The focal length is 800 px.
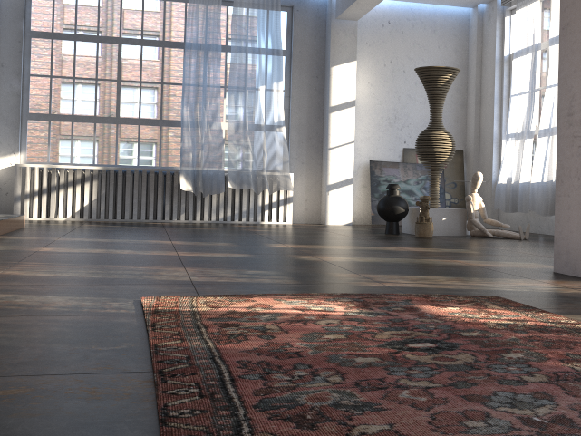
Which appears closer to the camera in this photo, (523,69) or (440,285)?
(440,285)

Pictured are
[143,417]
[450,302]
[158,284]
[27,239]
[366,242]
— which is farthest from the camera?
[366,242]

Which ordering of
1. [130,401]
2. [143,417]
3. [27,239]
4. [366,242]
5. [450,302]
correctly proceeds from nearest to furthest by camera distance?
[143,417], [130,401], [450,302], [27,239], [366,242]

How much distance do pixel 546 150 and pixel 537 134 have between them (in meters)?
1.02

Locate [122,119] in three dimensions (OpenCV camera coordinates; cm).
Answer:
(-271, -161, 1331)

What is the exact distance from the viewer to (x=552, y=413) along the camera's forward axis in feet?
6.34

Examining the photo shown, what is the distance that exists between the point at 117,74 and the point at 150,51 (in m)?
0.65

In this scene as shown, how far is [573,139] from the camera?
549 cm

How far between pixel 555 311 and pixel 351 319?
1105 millimetres

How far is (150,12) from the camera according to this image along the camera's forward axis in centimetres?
1332

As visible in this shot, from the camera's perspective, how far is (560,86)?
18.6 ft

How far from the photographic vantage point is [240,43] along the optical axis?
13.4 meters

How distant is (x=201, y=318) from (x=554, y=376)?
1488 millimetres

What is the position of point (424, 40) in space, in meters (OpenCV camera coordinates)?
(2.41, -3.20, 14.19)

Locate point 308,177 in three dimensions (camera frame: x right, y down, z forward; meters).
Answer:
(0.32, -0.71, 13.91)

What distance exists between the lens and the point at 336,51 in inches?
533

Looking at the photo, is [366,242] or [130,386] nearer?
[130,386]

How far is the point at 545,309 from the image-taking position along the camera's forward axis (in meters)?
3.79

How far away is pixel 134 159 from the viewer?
43.9ft

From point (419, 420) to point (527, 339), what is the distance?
3.96 ft

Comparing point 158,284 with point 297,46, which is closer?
point 158,284

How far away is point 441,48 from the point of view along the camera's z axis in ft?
46.7

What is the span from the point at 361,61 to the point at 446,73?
3.34 metres
